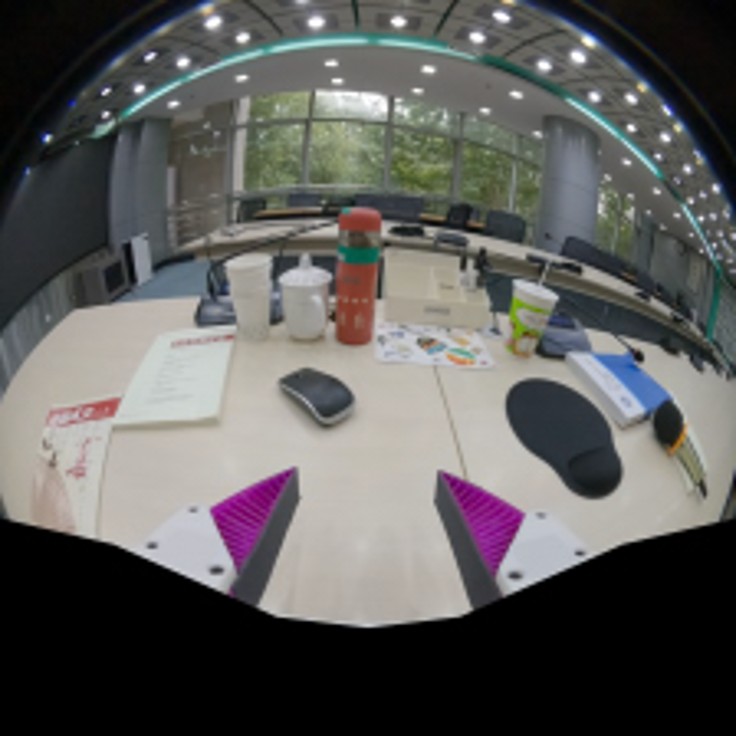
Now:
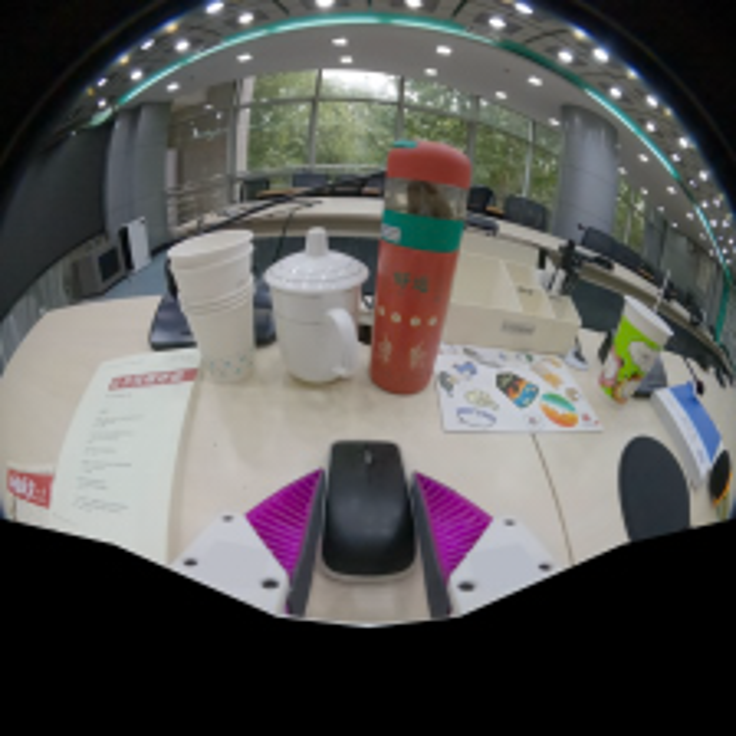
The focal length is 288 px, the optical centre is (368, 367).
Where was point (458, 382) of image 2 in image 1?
[389, 340]
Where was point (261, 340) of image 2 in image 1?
[273, 320]
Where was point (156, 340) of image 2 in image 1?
[202, 319]
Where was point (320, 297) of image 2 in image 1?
[307, 289]
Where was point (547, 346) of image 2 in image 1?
[462, 322]
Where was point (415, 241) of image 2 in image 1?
[353, 260]
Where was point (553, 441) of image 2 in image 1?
[449, 371]
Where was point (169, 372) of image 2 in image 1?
[215, 337]
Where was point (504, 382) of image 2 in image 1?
[422, 342]
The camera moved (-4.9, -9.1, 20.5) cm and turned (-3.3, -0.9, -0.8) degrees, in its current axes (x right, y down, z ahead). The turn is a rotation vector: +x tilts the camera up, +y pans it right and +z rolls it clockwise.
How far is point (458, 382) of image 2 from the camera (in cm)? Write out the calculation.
Match in image 1: (389, 340)
Lens distortion: small
Corrected for the turn = (389, 340) rotated by (3.3, 0.9, 0.8) degrees = (394, 323)
Disparity in x = 394 - 458 = -64 px
Pixels from centre = 394 - 368 = 26 px
Depth = (focal length * move right - pixels from centre * move ahead) / disparity = (288 * (-4.9) - 26 * 20.5) / (-64) = (-1411.2 - 533) / (-64) = -1944.2 / (-64) = 30.4 cm
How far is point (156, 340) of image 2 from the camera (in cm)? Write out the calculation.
Match in image 1: (202, 319)
Lens distortion: too large to triangulate
Estimated depth: about 29.6 cm
